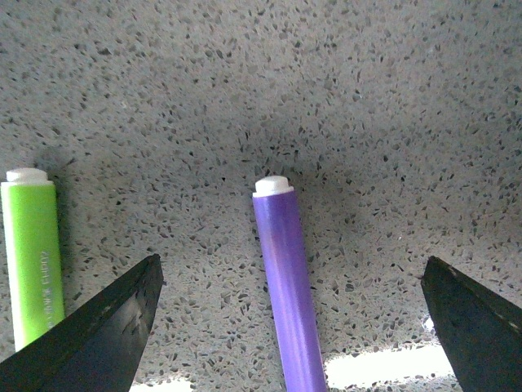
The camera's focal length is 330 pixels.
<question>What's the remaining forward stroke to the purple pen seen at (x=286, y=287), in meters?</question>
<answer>0.009 meters</answer>
